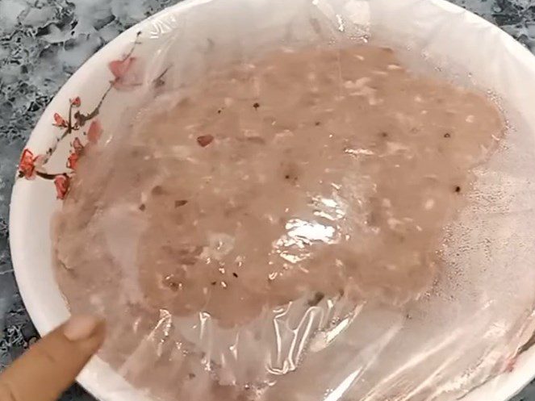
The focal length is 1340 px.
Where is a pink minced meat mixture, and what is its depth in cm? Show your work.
Location: (271, 193)
Edge pixels: (55, 257), (503, 122)
Apparent size = sqrt((503 - 55)^2 + (257 - 122)^2) = 468 px
True size: about 17.1 cm
Depth = focal length * true size / apparent size = 1340 * 17.1 / 468 = 49.0 cm
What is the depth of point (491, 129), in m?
0.51
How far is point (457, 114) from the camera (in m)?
0.51
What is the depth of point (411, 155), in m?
0.50
